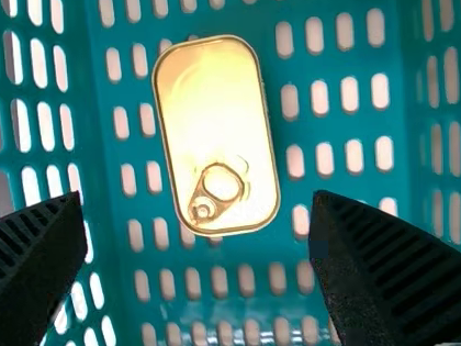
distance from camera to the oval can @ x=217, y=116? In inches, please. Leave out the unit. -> 9.0
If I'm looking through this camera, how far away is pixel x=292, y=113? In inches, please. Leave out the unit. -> 10.7
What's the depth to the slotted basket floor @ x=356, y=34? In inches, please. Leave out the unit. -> 10.4
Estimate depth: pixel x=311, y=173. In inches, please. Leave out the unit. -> 10.7
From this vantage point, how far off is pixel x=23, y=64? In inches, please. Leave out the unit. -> 8.7
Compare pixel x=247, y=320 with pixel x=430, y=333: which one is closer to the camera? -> pixel x=430, y=333
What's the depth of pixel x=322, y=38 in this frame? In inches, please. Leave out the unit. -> 10.5
